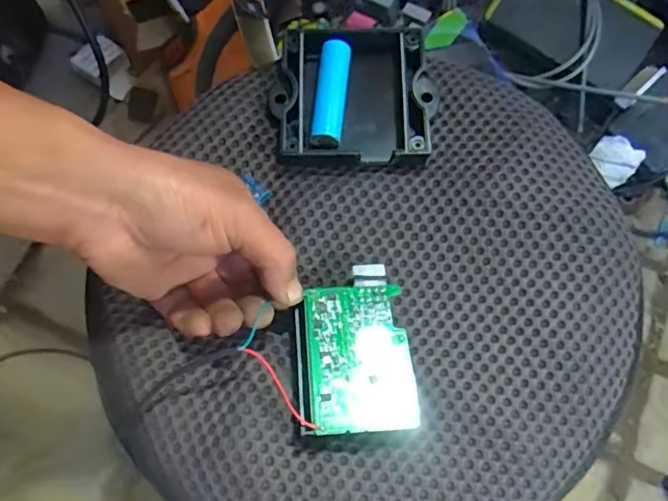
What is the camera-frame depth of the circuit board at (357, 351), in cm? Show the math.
Edge pixels: (357, 264), (357, 433)
Actual size parallel to the image plane ~ 8.8 cm
Size in pixels = 433 - 264 = 169 px
Focal length ~ 540 px
Depth = focal length * actual size / size in pixels = 540 * 8.8 / 169 = 28.1 cm
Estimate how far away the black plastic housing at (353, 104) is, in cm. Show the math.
Edge pixels: (269, 97), (438, 97)
Actual size parallel to the image plane ~ 10.5 cm
Size in pixels = 438 - 269 = 169 px
Depth = focal length * actual size / size in pixels = 540 * 10.5 / 169 = 33.6 cm
